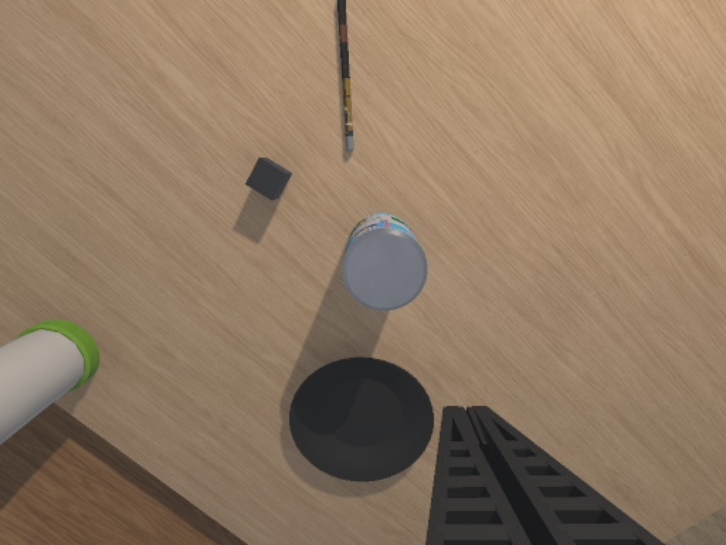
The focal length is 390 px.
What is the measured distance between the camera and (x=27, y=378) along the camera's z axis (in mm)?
382

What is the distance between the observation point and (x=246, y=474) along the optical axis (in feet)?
1.72

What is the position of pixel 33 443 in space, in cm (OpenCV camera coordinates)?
(-43.5, 22.5, 50.9)

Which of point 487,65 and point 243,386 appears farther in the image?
point 243,386

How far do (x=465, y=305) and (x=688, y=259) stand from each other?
0.827 feet

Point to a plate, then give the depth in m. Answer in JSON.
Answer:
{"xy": [362, 419], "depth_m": 0.493}

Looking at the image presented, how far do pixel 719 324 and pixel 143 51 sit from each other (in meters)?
0.70

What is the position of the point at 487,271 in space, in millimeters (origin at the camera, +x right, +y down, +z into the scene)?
(142, -1, 442)

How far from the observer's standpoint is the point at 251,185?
15.31 inches

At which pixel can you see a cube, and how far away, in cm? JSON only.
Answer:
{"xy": [268, 178], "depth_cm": 38.7}

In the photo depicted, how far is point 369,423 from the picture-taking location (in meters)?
0.49

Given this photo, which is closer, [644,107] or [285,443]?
[644,107]

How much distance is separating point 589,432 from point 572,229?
0.27 m

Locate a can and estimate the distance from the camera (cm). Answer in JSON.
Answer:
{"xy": [383, 263], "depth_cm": 32.7}

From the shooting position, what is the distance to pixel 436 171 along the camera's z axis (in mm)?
412

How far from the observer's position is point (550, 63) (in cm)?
38.3

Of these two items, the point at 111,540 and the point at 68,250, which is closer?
the point at 68,250

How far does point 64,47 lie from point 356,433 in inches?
20.94

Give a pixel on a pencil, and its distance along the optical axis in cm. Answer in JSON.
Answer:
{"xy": [345, 74], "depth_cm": 38.1}

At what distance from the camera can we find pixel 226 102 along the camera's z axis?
0.40 m

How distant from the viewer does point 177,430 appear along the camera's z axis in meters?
0.51
